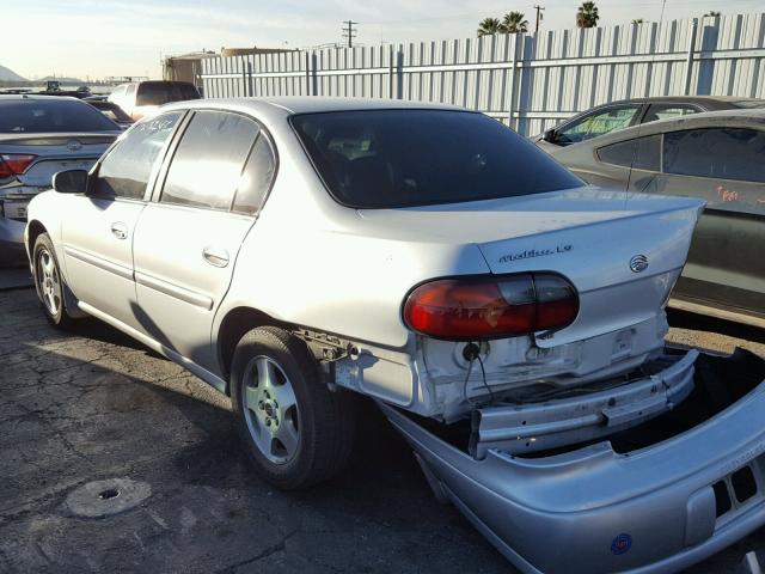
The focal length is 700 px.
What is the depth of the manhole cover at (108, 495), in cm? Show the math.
Opposite edges: (65, 506), (151, 486)
True size ≈ 38.0 cm
Apparent size = √((151 - 65)² + (506 - 486)²) = 88 px
Depth = focal length × true size / apparent size = 700 × 38.0 / 88 = 302.3 cm
